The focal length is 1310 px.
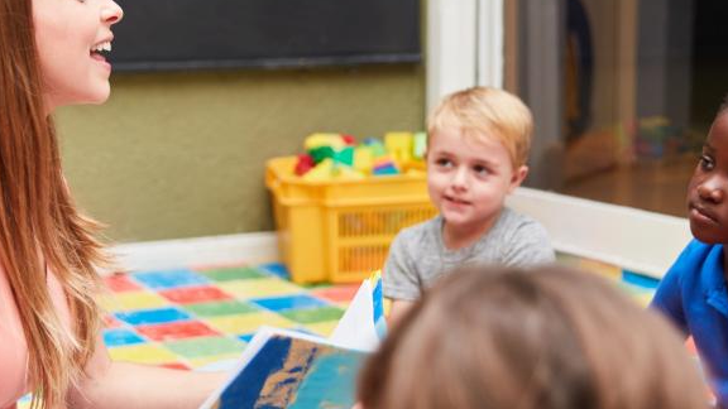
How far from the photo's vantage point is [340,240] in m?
3.54

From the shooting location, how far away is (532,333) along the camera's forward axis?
0.70 metres

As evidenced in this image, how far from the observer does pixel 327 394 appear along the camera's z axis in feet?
3.72

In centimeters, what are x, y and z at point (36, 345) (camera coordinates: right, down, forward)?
(-35, 15, 138)

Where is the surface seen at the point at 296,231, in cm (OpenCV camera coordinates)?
(-18, 7, 355)

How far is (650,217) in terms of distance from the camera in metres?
3.24

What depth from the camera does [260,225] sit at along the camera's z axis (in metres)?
3.90

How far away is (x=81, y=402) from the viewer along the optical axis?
158 centimetres

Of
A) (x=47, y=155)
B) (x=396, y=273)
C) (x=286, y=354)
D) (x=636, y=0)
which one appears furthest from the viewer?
(x=636, y=0)

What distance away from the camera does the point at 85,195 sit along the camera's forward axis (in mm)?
3656

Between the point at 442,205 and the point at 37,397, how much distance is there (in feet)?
4.00

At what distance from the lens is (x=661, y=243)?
3.20 metres

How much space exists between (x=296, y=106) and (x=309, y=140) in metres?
0.13

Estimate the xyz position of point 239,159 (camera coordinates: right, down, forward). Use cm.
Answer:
(-37, -13, 383)

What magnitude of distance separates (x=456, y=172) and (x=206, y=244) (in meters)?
1.44

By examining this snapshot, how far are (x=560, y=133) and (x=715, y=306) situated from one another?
1980mm

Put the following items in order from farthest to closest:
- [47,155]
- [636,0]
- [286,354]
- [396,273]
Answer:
[636,0] > [396,273] > [47,155] > [286,354]

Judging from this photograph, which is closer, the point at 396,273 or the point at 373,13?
the point at 396,273

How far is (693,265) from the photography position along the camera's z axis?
6.21ft

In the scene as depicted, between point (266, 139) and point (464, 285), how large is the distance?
3137 millimetres

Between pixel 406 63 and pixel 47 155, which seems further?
pixel 406 63

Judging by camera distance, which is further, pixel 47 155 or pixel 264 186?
pixel 264 186

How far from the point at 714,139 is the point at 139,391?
877 millimetres
